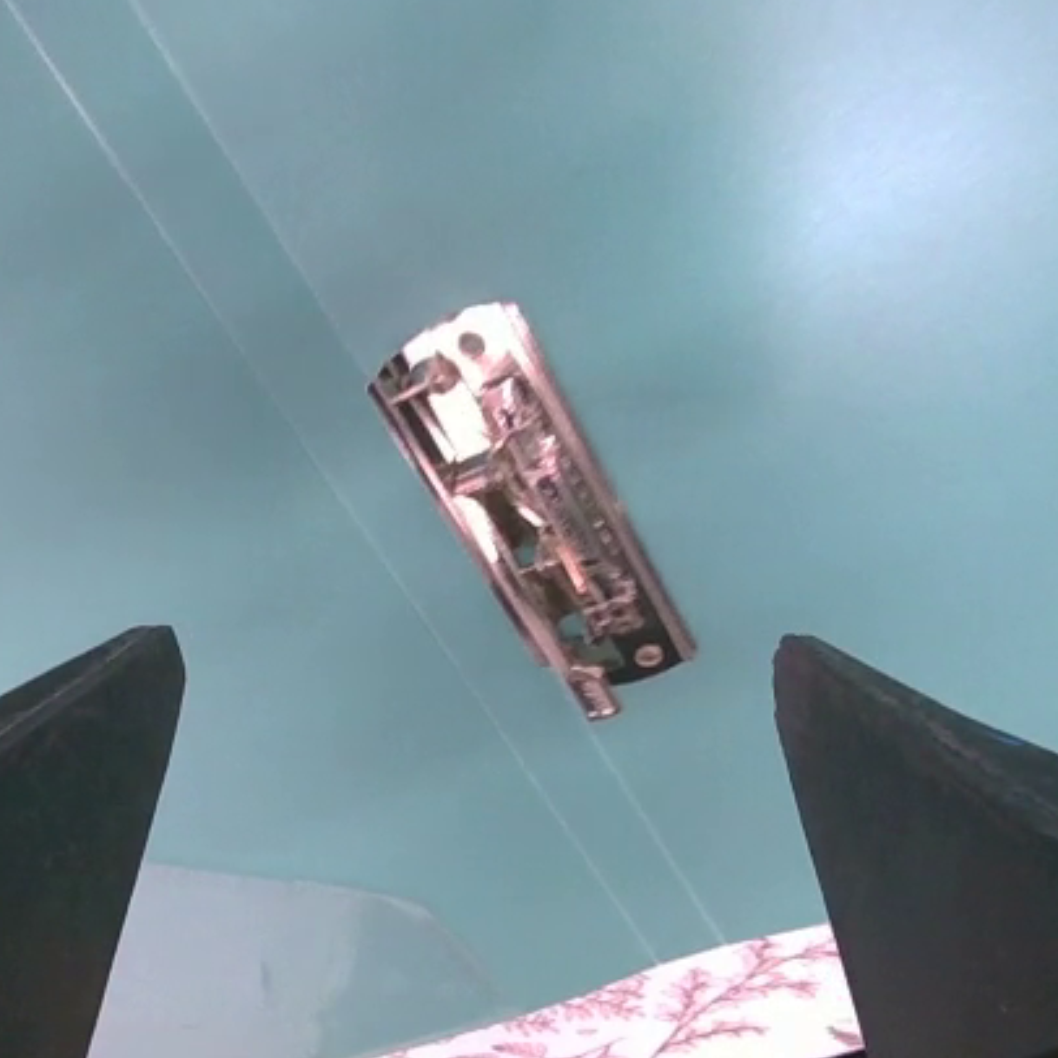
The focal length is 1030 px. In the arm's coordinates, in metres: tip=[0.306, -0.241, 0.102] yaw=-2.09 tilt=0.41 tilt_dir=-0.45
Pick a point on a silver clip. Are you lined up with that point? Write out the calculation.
Silver clip: at (470, 402)
Going straight down, the gripper lands at: (490, 439)
Error right in the picture ≈ -0.004 m
Error up in the picture ≈ 0.008 m
Picture right, in the arm's axes = (cos(yaw), sin(yaw)) = (cos(-2.09), sin(-2.09)) = (-0.496, -0.868)
Picture up, in the arm's axes = (-sin(yaw), cos(yaw)) = (0.868, -0.496)
Move = error right × picture right + error up × picture up = -0.004 × (-0.496, -0.868) + 0.008 × (0.868, -0.496) = (0.009, 0.000) m
Goal = tip + move = (0.306, -0.241) + (0.009, 0.000) = (0.315, -0.241) m
Length of the move = √(0.009² + 0.000²) = 0.009 m
Lined up (within 0.02 m)? 0.009 < 0.02, so yes
